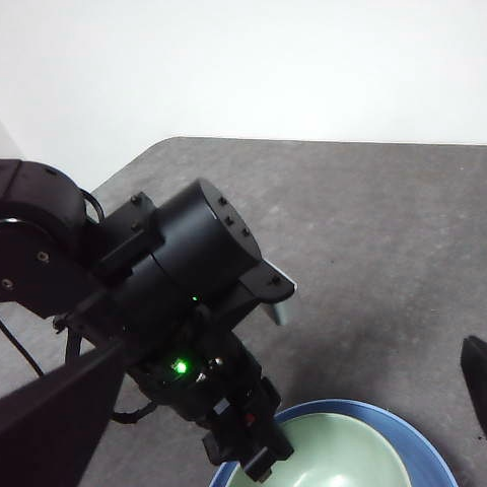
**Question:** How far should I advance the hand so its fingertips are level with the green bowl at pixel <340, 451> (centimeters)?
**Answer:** The forward distance from the fingertips along the gripper's pointing direction to the green bowl at pixel <340, 451> is 18.3 cm.

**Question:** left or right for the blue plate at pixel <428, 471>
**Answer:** The blue plate at pixel <428, 471> is positioned to the gripper's right.

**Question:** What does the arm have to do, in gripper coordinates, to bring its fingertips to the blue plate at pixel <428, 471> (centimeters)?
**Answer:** Using the gripper's own axes, the move from the fingertips to the blue plate at pixel <428, 471> is 10.4 cm to the right, 22.3 cm down and 16.4 cm forward.

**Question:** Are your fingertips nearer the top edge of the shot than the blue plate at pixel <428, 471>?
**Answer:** Yes.

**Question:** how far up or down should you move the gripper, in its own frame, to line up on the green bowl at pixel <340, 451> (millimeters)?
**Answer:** In the tool frame, the vertical correction needed to align with the green bowl at pixel <340, 451> is 224 mm down.

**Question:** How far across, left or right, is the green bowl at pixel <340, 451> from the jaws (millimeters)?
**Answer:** The horizontal offset in the image from the tool tip to the green bowl at pixel <340, 451> is 38 mm to the right.

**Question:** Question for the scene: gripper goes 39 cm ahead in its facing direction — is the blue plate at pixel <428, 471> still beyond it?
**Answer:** no

